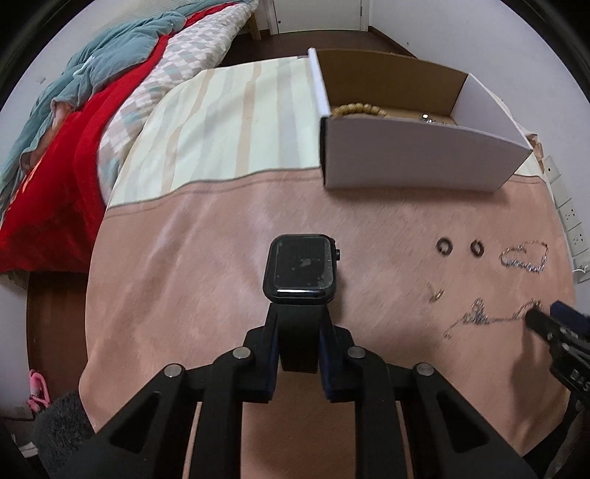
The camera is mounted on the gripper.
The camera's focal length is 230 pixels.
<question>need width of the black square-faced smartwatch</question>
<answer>roughly 3.3 cm</answer>
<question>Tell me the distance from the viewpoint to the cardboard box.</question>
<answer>roughly 11.4 cm</answer>
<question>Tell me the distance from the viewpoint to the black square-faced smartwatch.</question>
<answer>roughly 10.3 cm</answer>
